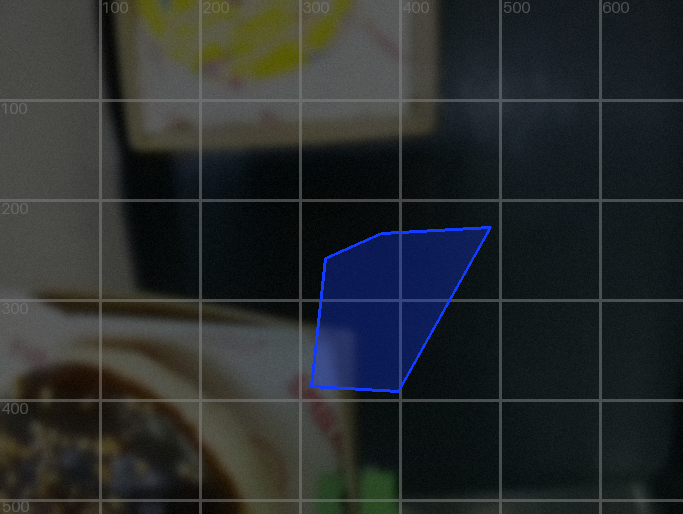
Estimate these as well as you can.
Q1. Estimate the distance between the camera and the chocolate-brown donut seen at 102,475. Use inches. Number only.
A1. 5.3

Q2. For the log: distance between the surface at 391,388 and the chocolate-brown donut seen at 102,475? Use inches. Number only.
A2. 8.8

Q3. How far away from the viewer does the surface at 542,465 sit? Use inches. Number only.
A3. 13.6

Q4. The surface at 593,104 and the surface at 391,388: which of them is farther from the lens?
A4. surface at 391,388

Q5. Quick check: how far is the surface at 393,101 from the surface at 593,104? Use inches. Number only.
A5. 3.7

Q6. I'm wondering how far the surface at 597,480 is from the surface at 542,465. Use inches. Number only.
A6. 1.4

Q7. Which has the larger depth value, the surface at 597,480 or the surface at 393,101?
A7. surface at 597,480

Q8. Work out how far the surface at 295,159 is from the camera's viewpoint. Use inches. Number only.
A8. 12.5

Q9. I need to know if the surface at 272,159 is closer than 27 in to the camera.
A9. Yes

